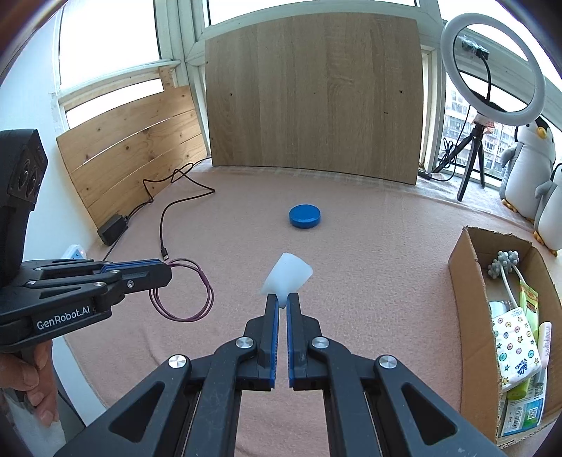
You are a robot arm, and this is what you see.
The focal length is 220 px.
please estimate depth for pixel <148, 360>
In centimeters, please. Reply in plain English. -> Measured from the camera, pixel <148, 360> is 18.5cm away.
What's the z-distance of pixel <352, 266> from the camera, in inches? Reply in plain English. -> Pixel <352, 266> sits 10.4in from the camera.
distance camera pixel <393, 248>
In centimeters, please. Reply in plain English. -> Looking through the camera, pixel <393, 248> is about 27.5cm away.
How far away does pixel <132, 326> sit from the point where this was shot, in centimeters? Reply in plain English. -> The estimated depth of pixel <132, 326> from the camera is 22.0cm.
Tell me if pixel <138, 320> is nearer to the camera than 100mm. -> no
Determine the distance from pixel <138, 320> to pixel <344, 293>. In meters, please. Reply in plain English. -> The distance separating pixel <138, 320> and pixel <344, 293> is roughly 0.263m.
